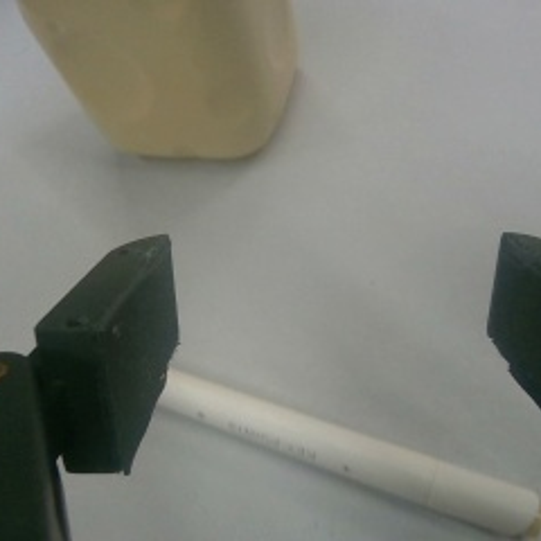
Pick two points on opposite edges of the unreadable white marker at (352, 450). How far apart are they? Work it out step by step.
True span ≈ 1.3 cm
Opposite edges: (344, 476), (359, 433)
Span in pixels = √((359 − 344)² + (476 − 433)²) = 46 px
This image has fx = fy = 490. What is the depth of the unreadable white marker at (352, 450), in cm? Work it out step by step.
Depth = focal length × true span / span in pixels = 490 × 1.3 / 46 = 13.8 cm
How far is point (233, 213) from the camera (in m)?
0.20
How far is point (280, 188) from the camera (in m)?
0.20
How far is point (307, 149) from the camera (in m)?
0.21
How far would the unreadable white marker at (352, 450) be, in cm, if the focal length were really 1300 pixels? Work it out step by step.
Depth = focal length × true span / span in pixels = 1300 × 1.3 / 46 = 36.7 cm
